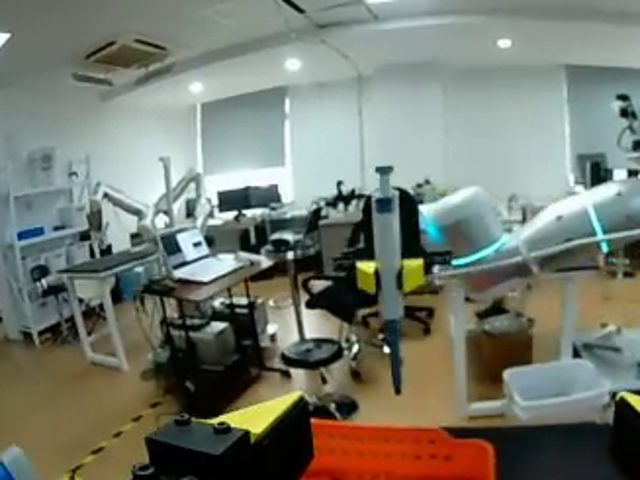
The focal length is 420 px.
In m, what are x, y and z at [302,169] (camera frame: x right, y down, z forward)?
(-0.265, -0.949, 5.673)

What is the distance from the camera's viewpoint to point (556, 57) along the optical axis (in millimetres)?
3974

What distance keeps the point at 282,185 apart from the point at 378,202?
552.9 cm

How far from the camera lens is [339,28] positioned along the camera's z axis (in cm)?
355.5

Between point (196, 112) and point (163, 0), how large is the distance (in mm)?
3734

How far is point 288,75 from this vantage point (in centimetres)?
501.6

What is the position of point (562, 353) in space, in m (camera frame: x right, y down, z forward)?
(1.113, 0.551, 1.661)

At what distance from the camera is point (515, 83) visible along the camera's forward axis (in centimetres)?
449.3

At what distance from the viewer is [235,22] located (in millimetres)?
3331

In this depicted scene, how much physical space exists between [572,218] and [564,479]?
38.4 centimetres

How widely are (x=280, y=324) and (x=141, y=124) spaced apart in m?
3.703

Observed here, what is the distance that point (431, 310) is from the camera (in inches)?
125.26

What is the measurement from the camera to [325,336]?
3110mm

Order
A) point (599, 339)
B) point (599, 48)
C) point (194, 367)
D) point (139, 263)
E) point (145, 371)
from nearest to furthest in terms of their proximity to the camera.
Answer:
point (599, 339)
point (194, 367)
point (145, 371)
point (139, 263)
point (599, 48)

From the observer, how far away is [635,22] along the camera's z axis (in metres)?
2.522

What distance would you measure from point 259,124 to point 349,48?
7.004ft

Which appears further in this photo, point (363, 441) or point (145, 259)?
point (145, 259)

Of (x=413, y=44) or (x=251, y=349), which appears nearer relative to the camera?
(x=251, y=349)

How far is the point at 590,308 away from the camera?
2837 millimetres

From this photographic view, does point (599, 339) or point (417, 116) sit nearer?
point (599, 339)

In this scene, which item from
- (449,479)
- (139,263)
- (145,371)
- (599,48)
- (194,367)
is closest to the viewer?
(449,479)

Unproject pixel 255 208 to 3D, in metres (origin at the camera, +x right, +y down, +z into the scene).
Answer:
(-0.939, -0.436, 5.912)

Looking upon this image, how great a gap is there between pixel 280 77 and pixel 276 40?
1.316 metres
